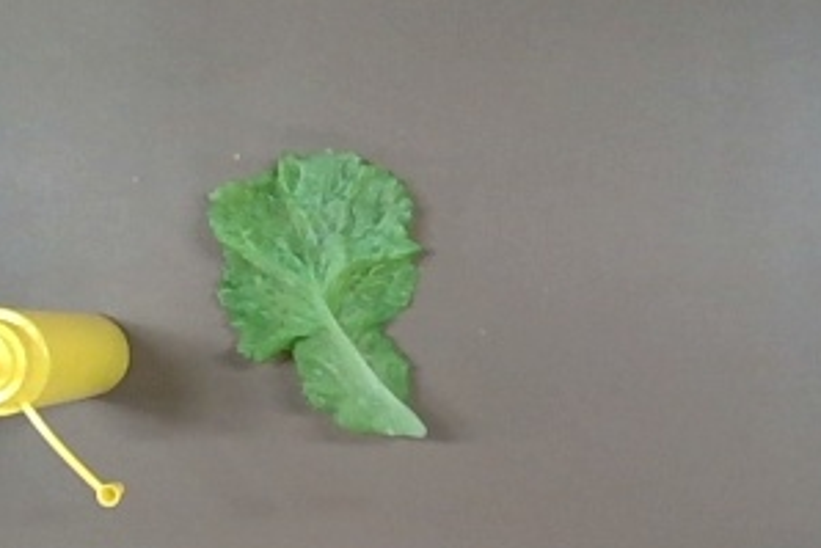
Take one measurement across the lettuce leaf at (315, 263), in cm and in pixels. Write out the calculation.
True span ≈ 13.9 cm
Edge pixels: (312, 155), (320, 409)
Apparent span = √((320 − 312)² + (409 − 155)²) = 254 px
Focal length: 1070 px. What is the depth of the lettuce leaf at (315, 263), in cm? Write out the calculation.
Depth = focal length × true span / apparent span = 1070 × 13.9 / 254 = 58.6 cm
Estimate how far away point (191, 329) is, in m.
0.606
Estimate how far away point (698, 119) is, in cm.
59.1
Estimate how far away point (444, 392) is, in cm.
60.4
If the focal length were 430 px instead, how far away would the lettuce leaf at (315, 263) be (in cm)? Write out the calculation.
Depth = focal length × true span / apparent span = 430 × 13.9 / 254 = 23.5 cm
